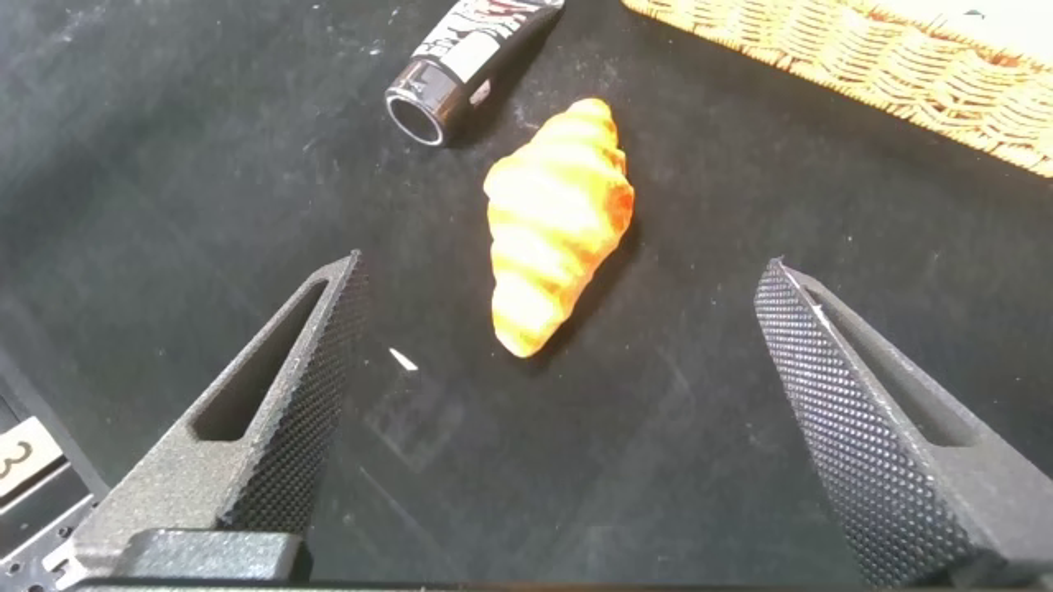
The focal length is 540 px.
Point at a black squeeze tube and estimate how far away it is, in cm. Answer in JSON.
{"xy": [487, 27], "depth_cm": 34.4}
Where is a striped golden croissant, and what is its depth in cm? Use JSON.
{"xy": [556, 188], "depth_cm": 27.7}
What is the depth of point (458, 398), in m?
0.309
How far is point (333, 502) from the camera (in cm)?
31.2
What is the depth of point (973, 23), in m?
0.220
